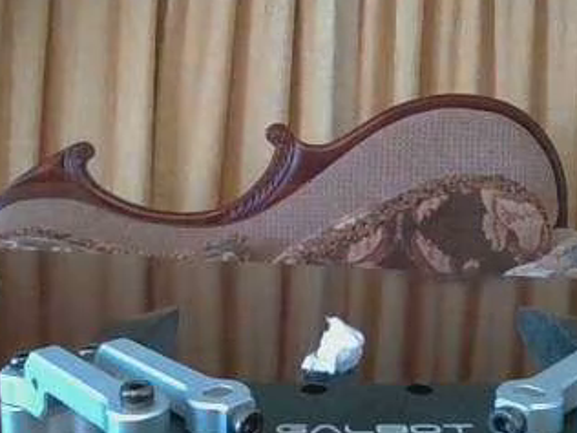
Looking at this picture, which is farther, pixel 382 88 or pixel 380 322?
pixel 382 88

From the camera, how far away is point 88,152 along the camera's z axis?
2.047m

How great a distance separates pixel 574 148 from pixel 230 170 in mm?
1216

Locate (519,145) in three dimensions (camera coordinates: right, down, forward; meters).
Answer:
(0.636, -0.197, 1.929)

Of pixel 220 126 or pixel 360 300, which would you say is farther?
pixel 220 126

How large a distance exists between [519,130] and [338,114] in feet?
2.326

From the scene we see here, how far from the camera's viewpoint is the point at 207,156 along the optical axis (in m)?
2.524

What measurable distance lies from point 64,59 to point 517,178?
63.37 inches

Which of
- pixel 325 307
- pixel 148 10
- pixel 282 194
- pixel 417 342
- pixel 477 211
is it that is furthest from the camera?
pixel 148 10

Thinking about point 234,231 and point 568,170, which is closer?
point 234,231

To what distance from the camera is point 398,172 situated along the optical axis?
1917 mm

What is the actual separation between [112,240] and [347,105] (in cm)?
99.4

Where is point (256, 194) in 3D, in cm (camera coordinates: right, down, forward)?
(-8.6, -6.4, 200.9)

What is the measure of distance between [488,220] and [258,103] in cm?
107.1

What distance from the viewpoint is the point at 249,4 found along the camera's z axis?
2485 mm

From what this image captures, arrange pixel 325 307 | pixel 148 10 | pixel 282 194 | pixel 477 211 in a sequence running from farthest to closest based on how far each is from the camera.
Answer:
pixel 148 10 > pixel 282 194 > pixel 477 211 > pixel 325 307

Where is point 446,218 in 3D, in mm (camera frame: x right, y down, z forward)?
(383, 3, 1716)

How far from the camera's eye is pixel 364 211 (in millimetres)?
1787

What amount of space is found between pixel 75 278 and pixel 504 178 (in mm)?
1290

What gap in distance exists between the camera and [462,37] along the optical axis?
2472 millimetres

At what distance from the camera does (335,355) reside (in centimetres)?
47.4

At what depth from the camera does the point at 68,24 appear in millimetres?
2510

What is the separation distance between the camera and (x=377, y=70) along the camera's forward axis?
2.499 meters
